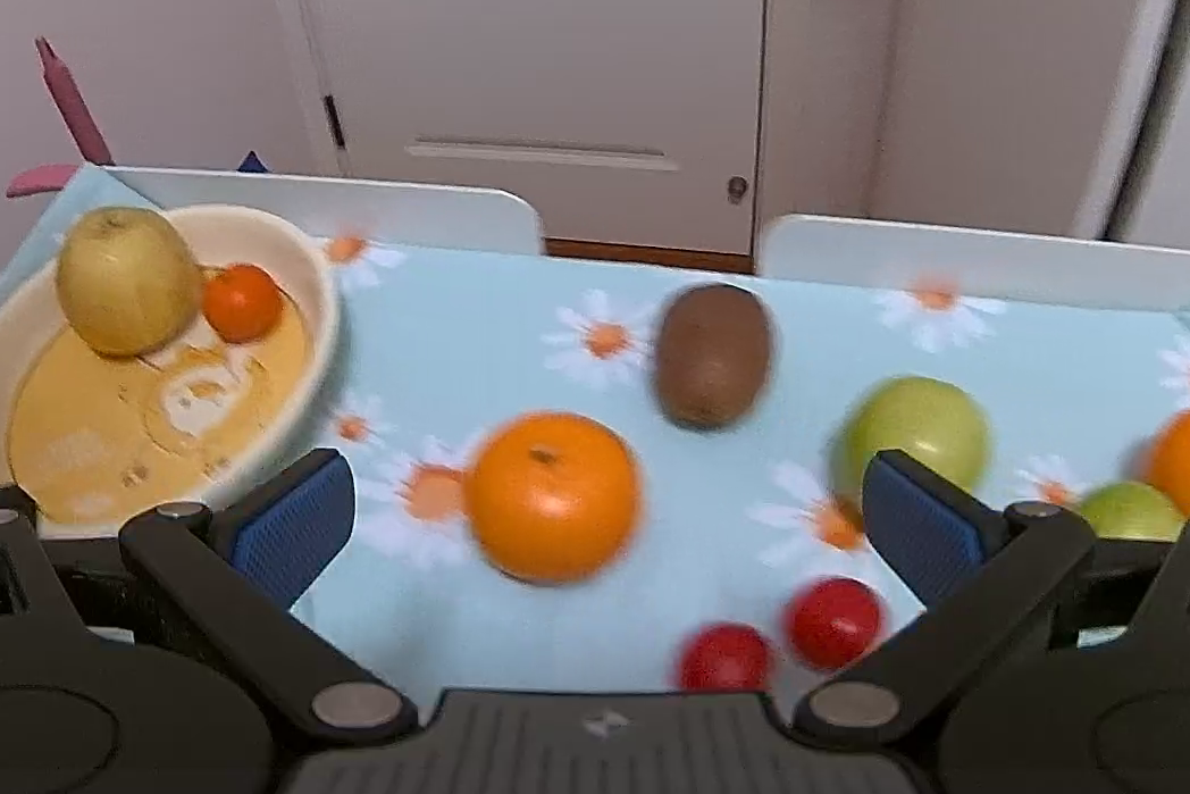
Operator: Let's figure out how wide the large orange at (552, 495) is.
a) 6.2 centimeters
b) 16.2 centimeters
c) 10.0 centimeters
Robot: a
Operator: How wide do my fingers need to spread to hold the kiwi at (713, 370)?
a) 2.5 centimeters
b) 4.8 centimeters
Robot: b
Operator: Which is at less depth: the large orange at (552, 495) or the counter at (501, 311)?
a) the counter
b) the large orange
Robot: b
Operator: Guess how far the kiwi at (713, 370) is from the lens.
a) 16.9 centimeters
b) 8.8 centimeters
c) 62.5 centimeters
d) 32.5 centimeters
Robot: d
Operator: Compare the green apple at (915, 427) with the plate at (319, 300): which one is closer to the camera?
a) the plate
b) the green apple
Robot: b
